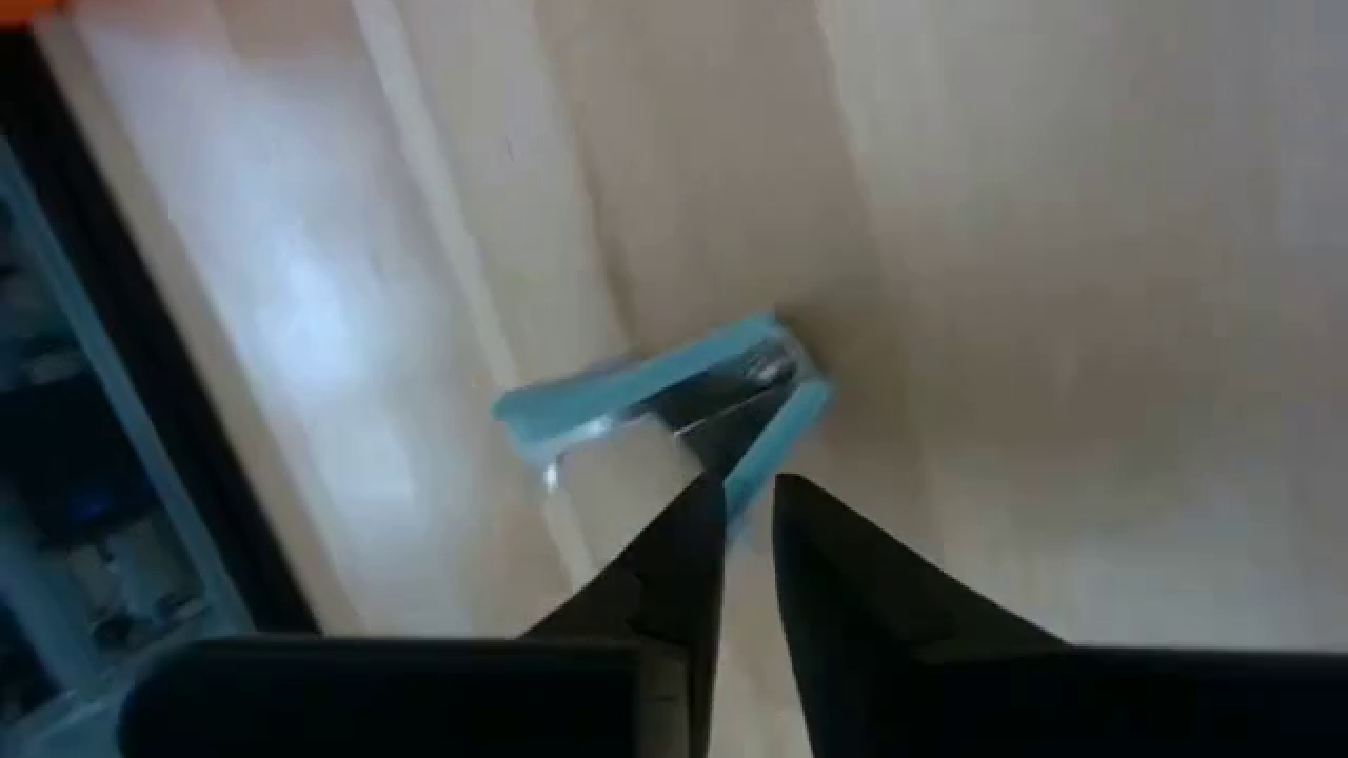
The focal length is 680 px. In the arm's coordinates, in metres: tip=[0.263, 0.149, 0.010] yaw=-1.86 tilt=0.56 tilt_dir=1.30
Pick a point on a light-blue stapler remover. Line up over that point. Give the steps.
Light-blue stapler remover: at (658, 401)
Spot straight below the gripper: (789, 461)
Offset right in the picture ≈ -0.020 m
Offset up in the picture ≈ 0.013 m
Picture right, in the arm's axes = (cos(yaw), sin(yaw)) = (cos(-1.86), sin(-1.86)) = (-0.285, -0.958)
Picture up, in the arm's axes = (-sin(yaw), cos(yaw)) = (0.958, -0.285)
Move = offset right × picture right + offset up × picture up = -0.020 × (-0.285, -0.958) + 0.013 × (0.958, -0.285) = (0.018, 0.015) m
New position = tip + move = (0.263, 0.149) + (0.018, 0.015) = (0.281, 0.164) m
Length of the move = √(0.018² + 0.015²) = 0.023 m
Lined up before moving (within 0.02 m)? 0.023 ≥ 0.02, so no
